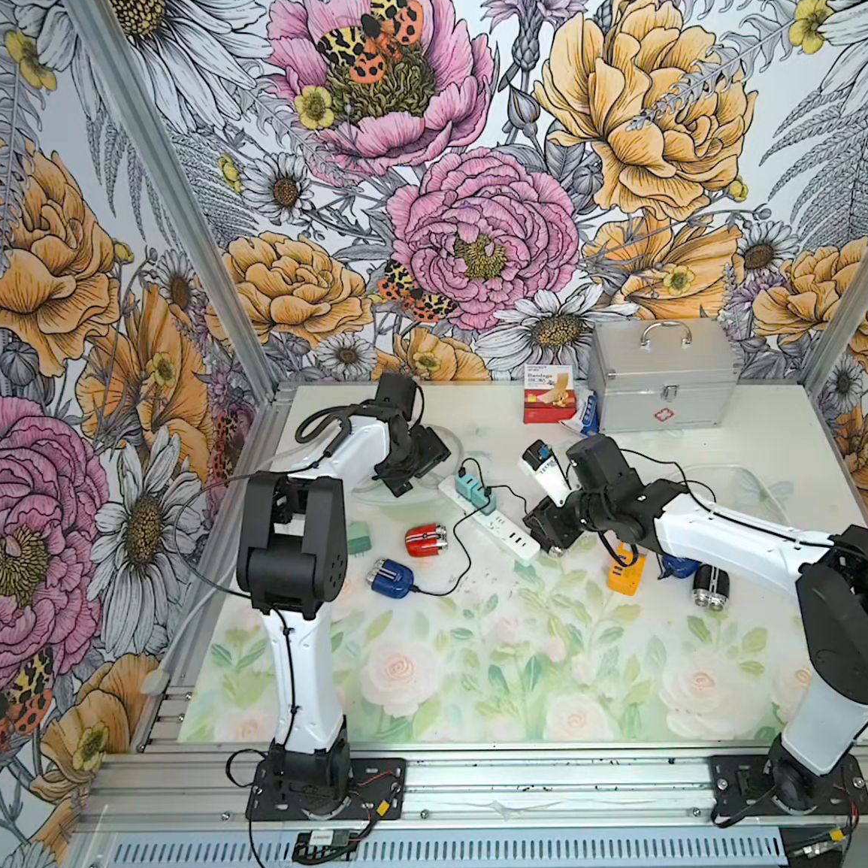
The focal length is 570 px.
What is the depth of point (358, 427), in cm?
71.6
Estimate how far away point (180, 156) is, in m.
0.901
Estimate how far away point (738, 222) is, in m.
0.990
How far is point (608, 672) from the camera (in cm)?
85.8
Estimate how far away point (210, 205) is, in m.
0.956
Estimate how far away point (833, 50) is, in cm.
79.6
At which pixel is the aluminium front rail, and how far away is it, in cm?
(225, 790), 74.9 cm
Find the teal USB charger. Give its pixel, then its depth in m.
(468, 488), 0.988 m
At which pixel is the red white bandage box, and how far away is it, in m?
(549, 394), 1.172 m
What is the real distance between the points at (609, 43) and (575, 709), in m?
0.940
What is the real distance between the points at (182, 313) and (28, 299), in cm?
30.8
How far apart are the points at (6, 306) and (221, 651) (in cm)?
54.2
